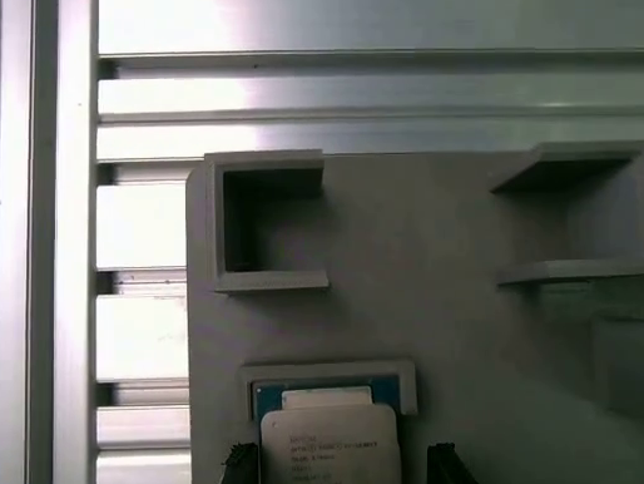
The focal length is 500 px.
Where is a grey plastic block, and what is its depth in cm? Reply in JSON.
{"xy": [583, 199], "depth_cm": 16.4}
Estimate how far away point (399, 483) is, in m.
0.155
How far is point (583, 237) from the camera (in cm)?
16.6
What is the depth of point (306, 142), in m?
0.184
